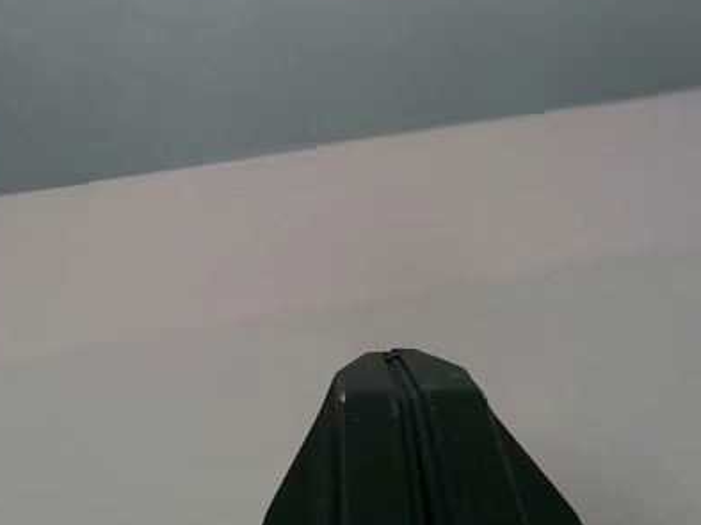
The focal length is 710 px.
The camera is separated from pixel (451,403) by 7.3 cm.
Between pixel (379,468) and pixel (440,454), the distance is 0.6 cm.
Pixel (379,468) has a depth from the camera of 6.5 cm.
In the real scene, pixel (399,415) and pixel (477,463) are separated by 0.9 cm, point to point.
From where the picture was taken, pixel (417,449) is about 6.9 cm away.
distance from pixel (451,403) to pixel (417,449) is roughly 0.7 cm
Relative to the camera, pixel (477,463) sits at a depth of 6.6 cm.
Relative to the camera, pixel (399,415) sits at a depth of 7.1 cm.
